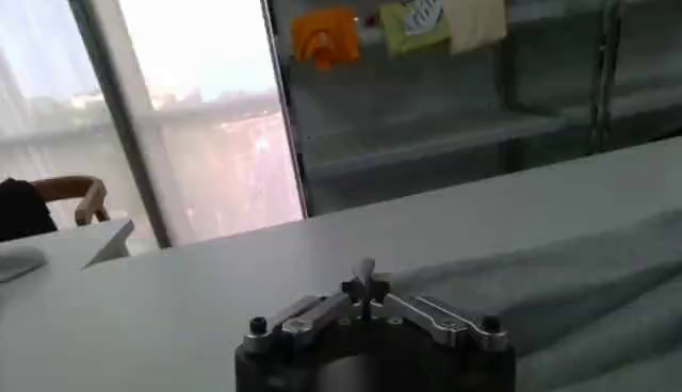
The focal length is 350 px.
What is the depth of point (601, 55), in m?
1.045
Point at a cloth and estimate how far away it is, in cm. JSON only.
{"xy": [323, 30], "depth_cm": 96.0}
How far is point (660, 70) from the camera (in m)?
1.621
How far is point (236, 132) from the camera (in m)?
1.585
